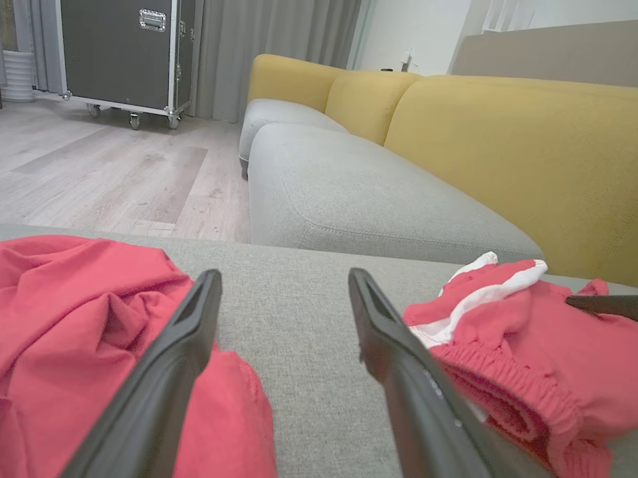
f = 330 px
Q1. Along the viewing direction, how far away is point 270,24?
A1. 297.0 centimeters from the camera.

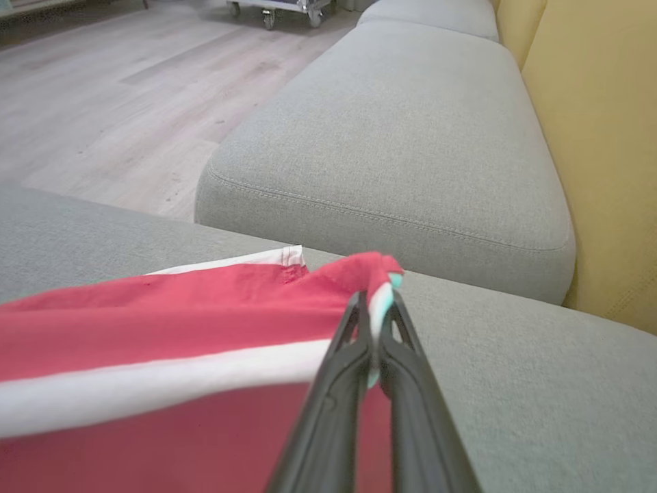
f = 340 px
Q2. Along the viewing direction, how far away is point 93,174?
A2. 105.4 centimeters from the camera.

